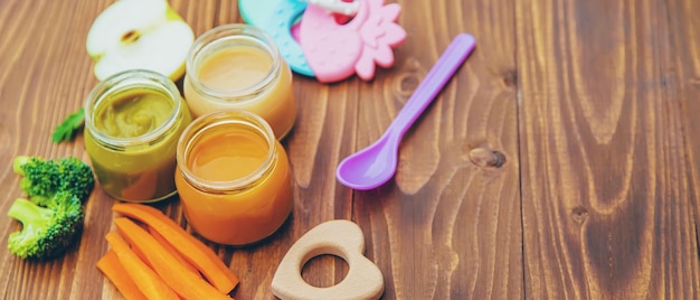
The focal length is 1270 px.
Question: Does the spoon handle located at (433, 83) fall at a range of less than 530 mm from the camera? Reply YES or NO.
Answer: NO.

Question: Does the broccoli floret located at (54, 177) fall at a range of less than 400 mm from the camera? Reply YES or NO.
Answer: NO.

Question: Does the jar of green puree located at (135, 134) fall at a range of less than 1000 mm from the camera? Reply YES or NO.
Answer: YES.

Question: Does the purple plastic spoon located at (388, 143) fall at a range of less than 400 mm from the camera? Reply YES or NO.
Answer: NO.

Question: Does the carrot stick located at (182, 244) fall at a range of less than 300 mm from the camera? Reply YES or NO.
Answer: NO.

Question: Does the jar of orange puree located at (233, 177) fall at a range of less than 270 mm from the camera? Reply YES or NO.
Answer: NO.

